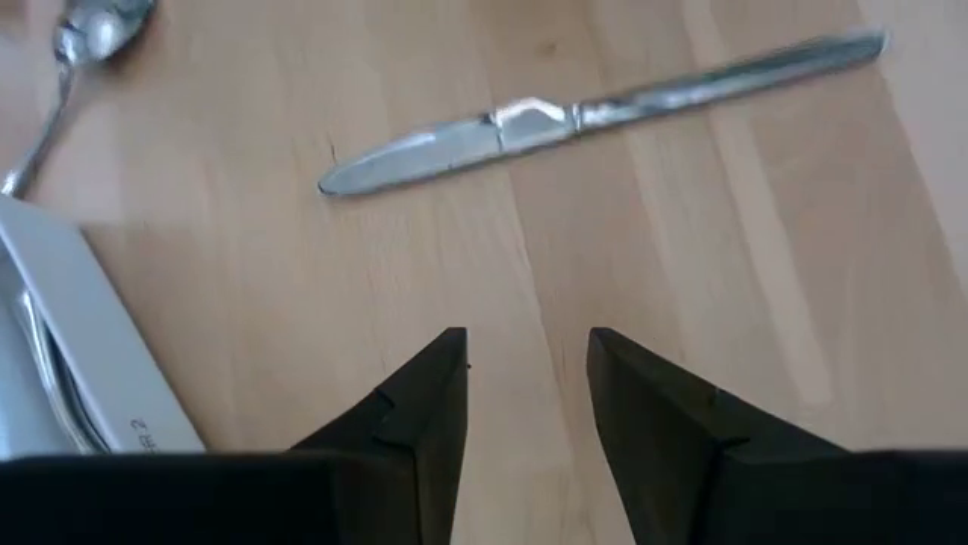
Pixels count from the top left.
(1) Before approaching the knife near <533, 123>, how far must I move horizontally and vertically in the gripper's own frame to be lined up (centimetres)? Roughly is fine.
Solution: Right by 1 centimetre, up by 4 centimetres
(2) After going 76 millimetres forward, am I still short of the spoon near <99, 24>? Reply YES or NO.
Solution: YES
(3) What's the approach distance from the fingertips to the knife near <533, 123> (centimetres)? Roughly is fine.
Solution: Around 12 centimetres
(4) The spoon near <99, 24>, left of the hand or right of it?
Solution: Left
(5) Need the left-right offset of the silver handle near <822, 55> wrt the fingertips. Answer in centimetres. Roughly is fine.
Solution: Right by 12 centimetres
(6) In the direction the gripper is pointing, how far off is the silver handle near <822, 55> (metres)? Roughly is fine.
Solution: Around 0.11 metres
